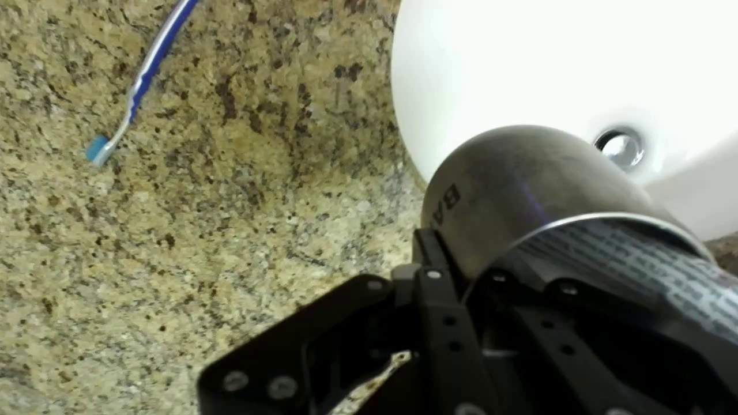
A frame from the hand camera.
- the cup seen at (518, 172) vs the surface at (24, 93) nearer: cup seen at (518, 172)
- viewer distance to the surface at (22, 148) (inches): 14.0
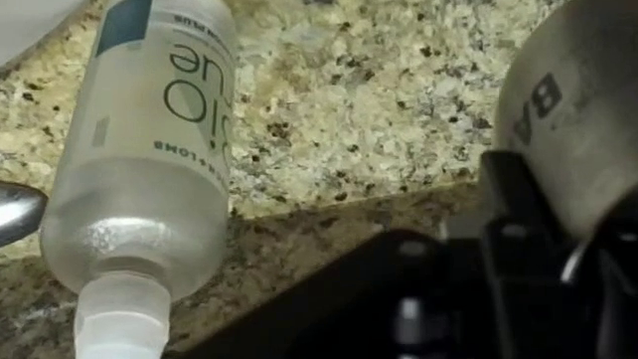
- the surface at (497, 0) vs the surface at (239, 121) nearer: surface at (497, 0)
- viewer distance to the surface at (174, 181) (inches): 9.7
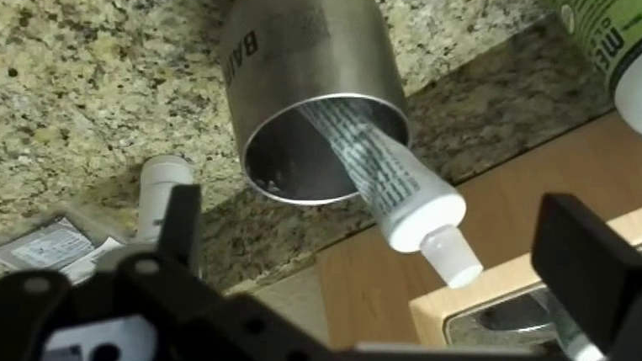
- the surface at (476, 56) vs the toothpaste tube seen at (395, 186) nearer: toothpaste tube seen at (395, 186)
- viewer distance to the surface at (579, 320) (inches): 5.8
